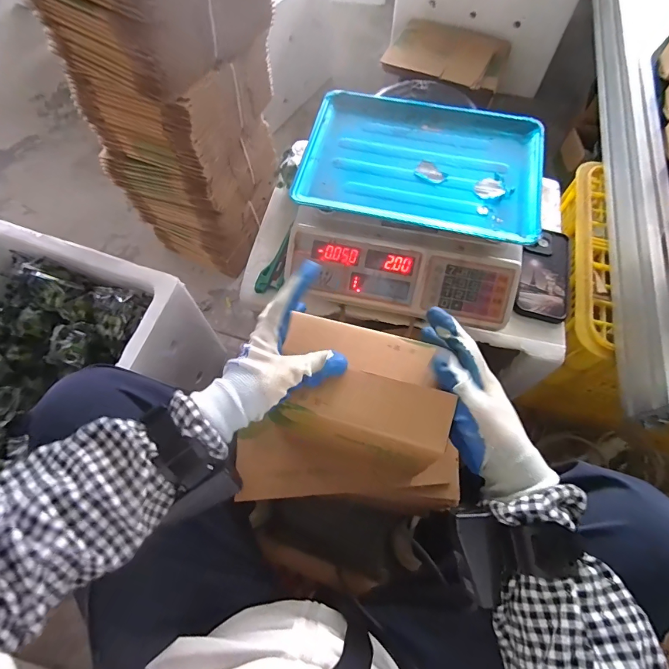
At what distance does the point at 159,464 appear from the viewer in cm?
30.1

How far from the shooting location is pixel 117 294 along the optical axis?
61.3 cm

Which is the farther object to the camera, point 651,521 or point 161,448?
point 651,521

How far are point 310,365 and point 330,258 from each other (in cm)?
24.4

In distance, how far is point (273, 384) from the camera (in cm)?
33.6

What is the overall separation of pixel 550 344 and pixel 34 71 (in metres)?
1.624

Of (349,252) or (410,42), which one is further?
(410,42)

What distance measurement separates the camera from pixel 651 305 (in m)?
0.507

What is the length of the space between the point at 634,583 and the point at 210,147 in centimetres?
78.8

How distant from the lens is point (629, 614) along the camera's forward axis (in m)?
0.271

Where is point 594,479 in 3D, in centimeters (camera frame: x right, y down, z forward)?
(25.3, 14.1, 37.5)

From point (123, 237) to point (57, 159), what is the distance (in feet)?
1.156

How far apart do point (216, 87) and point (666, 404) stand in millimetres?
759

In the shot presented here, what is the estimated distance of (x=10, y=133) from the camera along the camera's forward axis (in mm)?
1196

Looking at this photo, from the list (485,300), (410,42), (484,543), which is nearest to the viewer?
(484,543)

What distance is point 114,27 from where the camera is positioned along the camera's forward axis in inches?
19.16

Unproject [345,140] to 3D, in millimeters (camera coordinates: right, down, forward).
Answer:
(17, -298, 592)

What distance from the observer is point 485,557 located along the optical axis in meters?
0.301

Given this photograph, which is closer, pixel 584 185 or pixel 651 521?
pixel 651 521

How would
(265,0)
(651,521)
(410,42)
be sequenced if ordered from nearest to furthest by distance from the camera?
(651,521)
(265,0)
(410,42)

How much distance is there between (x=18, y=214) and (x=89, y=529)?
44.70 inches

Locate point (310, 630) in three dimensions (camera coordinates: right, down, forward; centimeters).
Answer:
(-2.0, 24.7, 32.1)

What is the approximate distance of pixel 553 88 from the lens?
1241 millimetres
